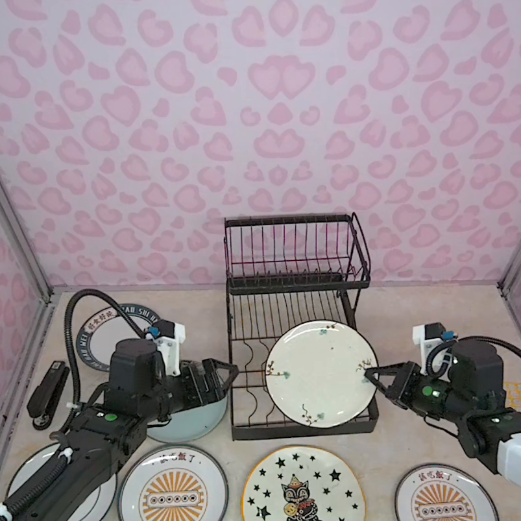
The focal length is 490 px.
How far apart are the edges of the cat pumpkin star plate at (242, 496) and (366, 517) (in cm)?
22.1
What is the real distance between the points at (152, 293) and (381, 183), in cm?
60.2
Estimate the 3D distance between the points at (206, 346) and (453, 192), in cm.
64.7
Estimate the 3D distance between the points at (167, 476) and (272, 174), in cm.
65.0
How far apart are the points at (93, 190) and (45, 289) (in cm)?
32.9
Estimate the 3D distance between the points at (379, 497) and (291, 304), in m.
0.478
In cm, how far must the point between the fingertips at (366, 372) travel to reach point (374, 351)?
3.9
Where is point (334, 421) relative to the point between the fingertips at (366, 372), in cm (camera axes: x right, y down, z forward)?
-6.1, 7.9, -2.7
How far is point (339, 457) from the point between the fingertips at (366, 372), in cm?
18.7
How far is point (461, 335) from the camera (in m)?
0.773
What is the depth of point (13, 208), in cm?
107.4
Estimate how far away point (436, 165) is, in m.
1.016
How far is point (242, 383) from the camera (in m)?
1.023
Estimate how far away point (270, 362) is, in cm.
87.7
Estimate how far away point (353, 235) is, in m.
1.002
